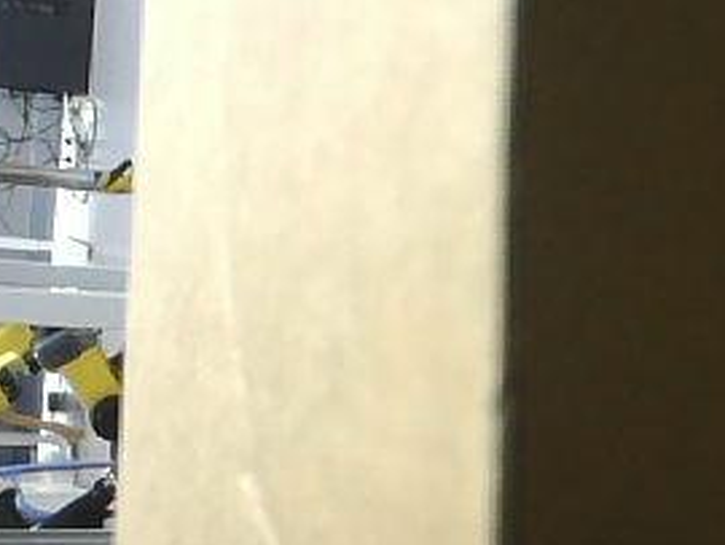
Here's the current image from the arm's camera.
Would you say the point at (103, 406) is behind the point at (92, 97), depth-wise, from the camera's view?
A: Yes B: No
B
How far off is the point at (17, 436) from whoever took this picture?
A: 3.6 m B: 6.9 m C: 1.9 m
A
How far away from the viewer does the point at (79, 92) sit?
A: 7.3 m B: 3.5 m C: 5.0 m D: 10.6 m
C
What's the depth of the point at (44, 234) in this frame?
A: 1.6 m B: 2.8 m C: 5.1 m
C
